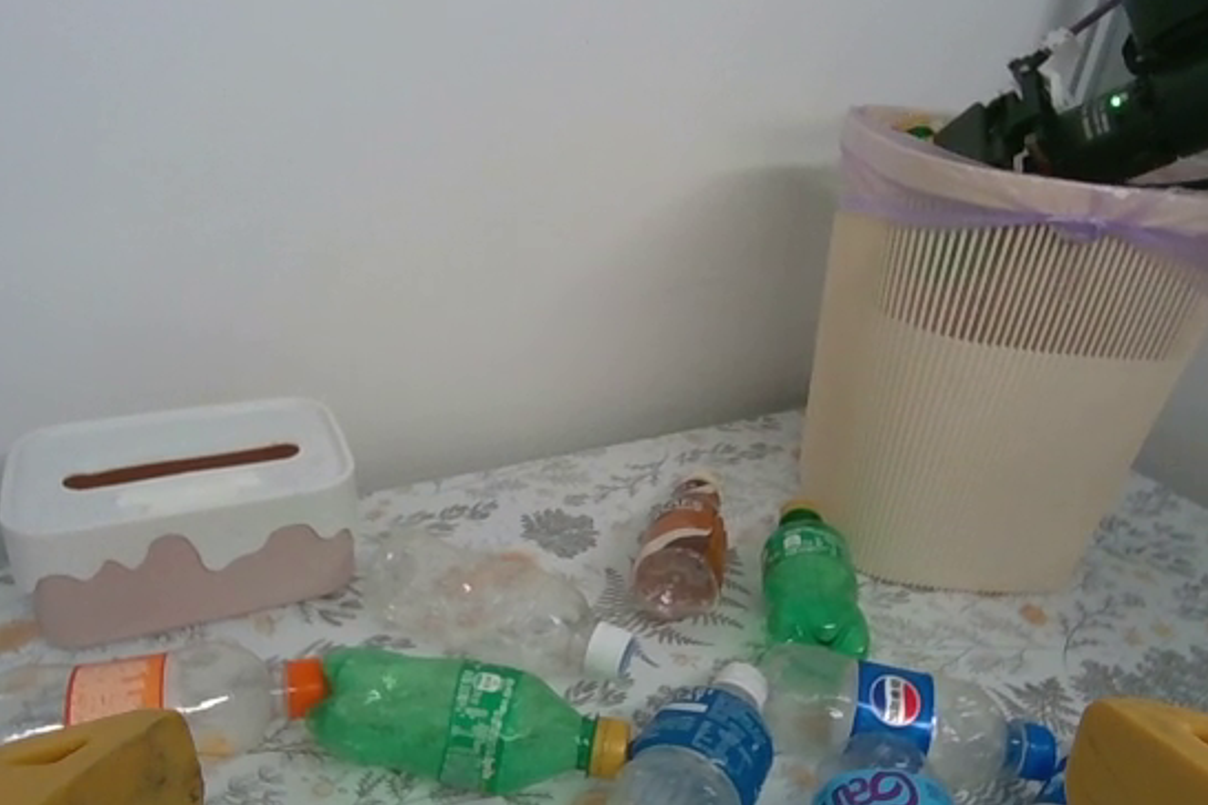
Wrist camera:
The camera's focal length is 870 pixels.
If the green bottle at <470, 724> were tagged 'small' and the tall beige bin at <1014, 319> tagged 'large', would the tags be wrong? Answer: No
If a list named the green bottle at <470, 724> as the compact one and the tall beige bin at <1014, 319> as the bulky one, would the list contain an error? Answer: No
